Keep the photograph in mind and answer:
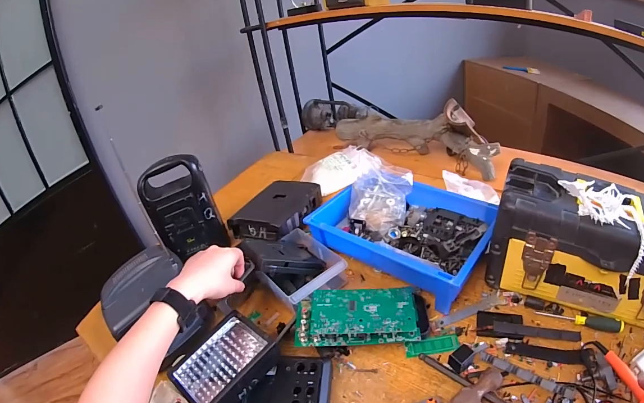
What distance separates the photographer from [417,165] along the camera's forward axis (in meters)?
1.083

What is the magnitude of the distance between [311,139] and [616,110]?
1256mm

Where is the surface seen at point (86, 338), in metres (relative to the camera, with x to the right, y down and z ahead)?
(-0.545, 0.264, 0.601)

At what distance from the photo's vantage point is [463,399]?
13.60 inches

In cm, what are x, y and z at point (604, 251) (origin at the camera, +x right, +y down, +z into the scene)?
(38.0, 4.9, 35.3)

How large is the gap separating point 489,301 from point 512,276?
6.1 cm

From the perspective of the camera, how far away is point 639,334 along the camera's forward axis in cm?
35.5

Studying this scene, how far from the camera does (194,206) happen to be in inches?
26.15

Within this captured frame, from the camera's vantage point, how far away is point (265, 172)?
988 mm

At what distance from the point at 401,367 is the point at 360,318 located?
0.093 m

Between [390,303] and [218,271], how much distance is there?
0.804 ft

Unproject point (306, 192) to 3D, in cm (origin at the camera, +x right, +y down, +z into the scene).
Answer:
(-3.5, -2.0, 76.3)

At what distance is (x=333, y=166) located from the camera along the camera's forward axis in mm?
858

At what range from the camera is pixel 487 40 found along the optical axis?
1.894 meters

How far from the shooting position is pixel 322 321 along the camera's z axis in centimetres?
45.8

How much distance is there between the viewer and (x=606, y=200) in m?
0.377
